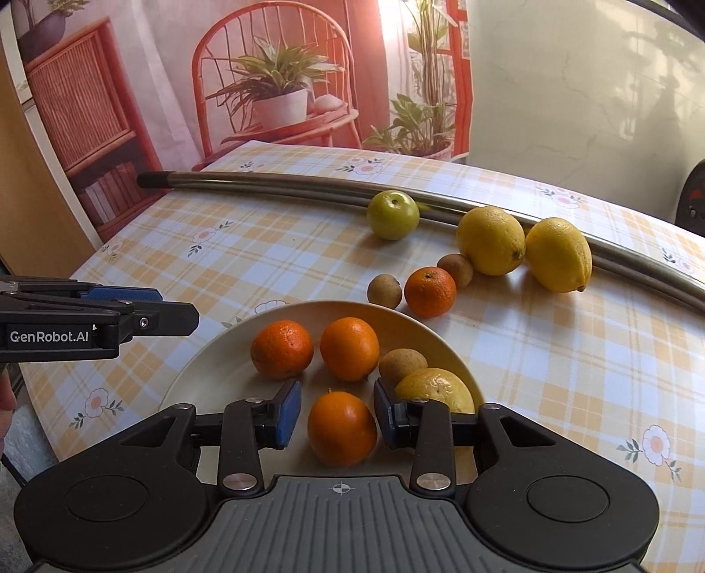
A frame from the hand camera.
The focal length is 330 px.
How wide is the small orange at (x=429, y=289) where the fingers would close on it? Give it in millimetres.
I'd say 37 millimeters.
